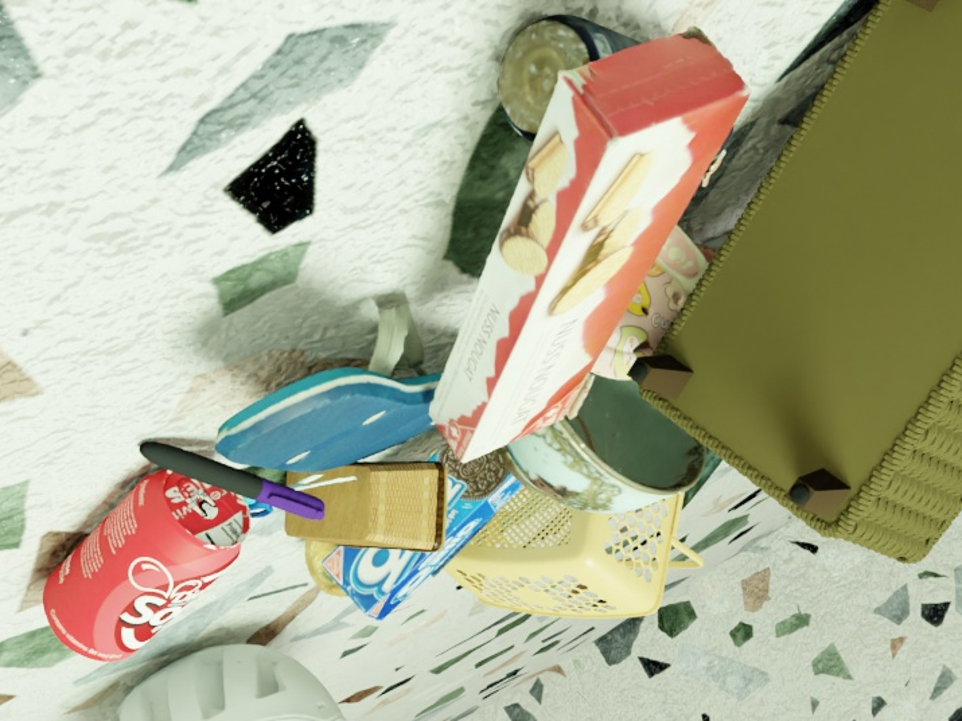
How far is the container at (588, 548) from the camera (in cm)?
103.3
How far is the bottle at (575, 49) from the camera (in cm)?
58.7
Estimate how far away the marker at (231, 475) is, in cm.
74.7
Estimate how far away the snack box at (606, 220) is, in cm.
59.3
